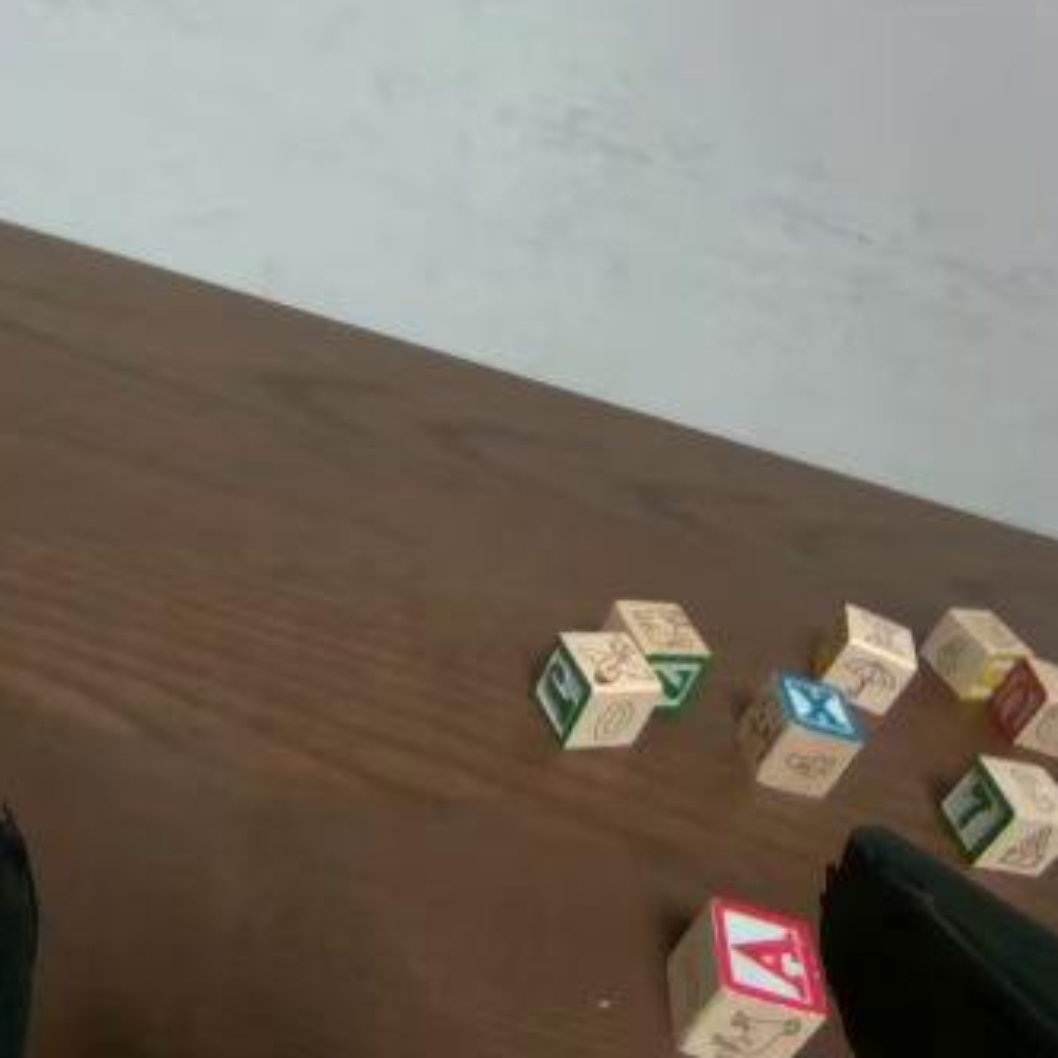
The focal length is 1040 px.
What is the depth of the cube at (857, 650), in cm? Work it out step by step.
Actual size ≈ 3.5 cm
Opposite edges: (832, 632), (904, 684)
Apparent size = √((904 - 832)² + (684 - 632)²) = 89 px
Depth = focal length · actual size / apparent size = 1040 · 3.5 / 89 = 40.9 cm
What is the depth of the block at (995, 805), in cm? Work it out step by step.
Actual size ≈ 4.0 cm
Opposite edges: (966, 775), (1049, 859)
Apparent size = √((1049 - 966)² + (859 - 775)²) = 118 px
Depth = focal length · actual size / apparent size = 1040 · 4.0 / 118 = 35.3 cm
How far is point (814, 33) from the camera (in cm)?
52.0
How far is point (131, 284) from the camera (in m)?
0.560
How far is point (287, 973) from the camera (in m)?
0.261
